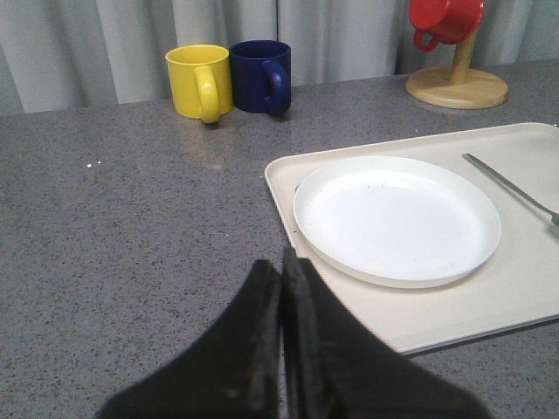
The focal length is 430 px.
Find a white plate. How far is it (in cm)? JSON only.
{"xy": [395, 222], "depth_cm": 40.7}
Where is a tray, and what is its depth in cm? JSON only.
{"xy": [511, 292], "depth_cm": 33.7}
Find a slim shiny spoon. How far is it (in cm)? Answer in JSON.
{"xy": [472, 159], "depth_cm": 49.5}
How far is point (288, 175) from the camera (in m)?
0.482
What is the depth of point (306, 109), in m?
0.631
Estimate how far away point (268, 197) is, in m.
0.451
